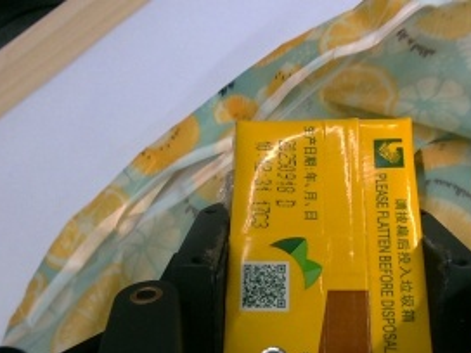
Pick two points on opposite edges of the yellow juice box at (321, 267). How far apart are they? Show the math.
Real size: about 4.2 cm
Endpoints: (229, 267), (421, 267)
Size in the image = 421 - 229 = 192 px
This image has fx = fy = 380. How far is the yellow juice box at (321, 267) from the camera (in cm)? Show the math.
Distance from the camera = focal length * real size / size in the image = 380 * 4.2 / 192 = 8.3 cm
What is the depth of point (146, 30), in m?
0.288
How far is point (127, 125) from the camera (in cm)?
26.1
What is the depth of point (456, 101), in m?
0.187
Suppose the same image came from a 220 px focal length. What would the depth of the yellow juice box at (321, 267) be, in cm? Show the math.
Distance from the camera = focal length * real size / size in the image = 220 * 4.2 / 192 = 4.8 cm
